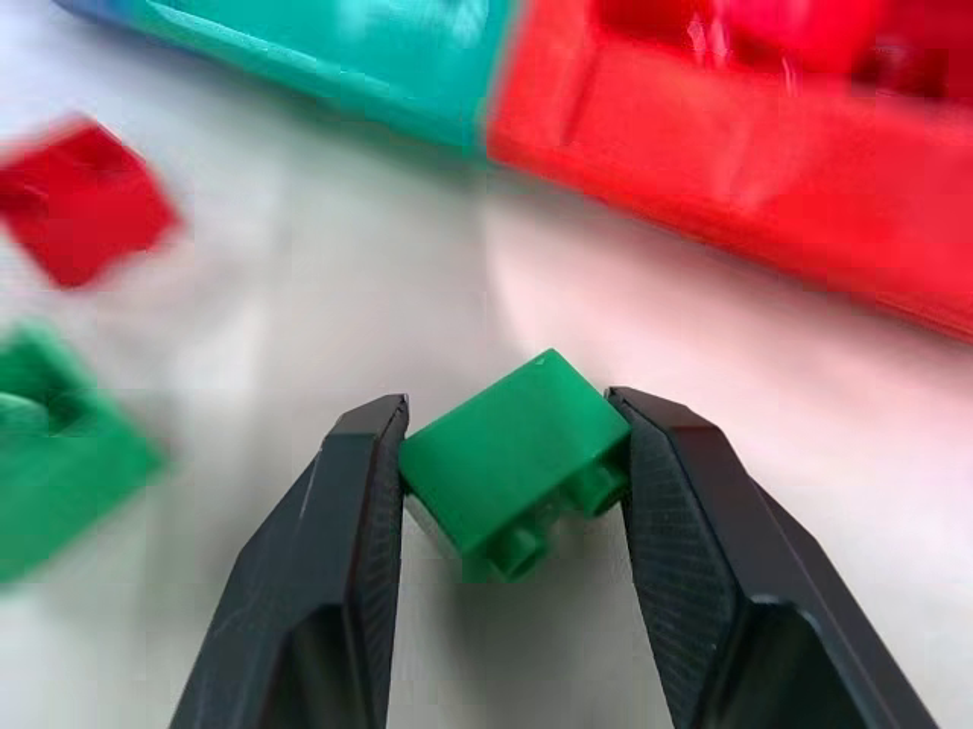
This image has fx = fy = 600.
narrower than 1 cm, the green brick at x=514, y=460? Answer: no
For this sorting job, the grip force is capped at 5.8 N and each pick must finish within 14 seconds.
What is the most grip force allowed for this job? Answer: 5.8 N
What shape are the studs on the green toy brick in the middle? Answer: Cylindrical
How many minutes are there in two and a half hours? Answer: 150 minutes
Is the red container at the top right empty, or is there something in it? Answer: It has something in it
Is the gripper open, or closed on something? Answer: The gripper is closed on a green brick.
